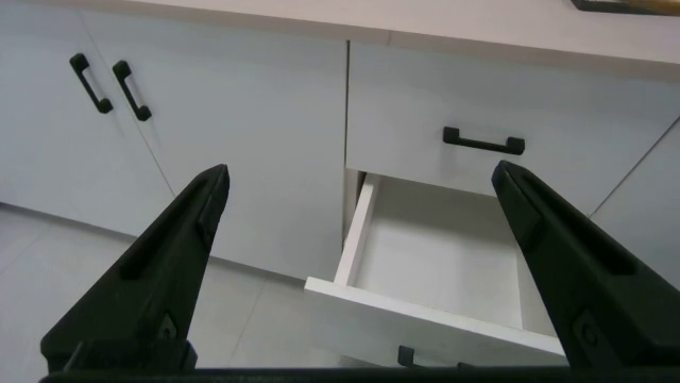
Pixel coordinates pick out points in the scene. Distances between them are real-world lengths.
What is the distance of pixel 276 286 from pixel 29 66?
70.8cm

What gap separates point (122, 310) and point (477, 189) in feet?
1.732

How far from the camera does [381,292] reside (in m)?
0.615

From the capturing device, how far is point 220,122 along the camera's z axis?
570 mm

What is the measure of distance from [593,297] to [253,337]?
3.053 feet

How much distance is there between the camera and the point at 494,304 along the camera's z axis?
60.4cm

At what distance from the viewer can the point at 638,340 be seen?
0.067 meters

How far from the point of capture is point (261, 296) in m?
0.966

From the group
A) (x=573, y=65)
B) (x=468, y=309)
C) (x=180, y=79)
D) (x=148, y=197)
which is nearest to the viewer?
(x=573, y=65)

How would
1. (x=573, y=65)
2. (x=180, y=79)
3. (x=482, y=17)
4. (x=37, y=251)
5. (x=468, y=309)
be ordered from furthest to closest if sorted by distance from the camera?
(x=37, y=251) → (x=468, y=309) → (x=180, y=79) → (x=482, y=17) → (x=573, y=65)

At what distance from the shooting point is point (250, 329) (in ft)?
2.994

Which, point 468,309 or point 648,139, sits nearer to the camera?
point 648,139

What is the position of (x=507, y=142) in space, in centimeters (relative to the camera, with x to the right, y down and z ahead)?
(22.0, -7.3, 45.5)

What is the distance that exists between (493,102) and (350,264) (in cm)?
28.4

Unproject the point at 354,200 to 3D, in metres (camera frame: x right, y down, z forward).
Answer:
(0.027, 0.005, 0.631)

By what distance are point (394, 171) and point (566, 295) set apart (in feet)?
1.526

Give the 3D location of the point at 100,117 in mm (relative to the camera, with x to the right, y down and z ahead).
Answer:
(-445, -149, 646)

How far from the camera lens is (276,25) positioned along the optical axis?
410mm

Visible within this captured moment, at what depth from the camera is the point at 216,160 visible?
2.093 feet

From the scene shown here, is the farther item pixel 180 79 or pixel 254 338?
pixel 254 338

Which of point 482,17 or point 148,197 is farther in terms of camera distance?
point 148,197

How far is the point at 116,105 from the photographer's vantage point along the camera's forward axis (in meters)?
0.610

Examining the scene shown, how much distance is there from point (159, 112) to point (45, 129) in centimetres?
33.4
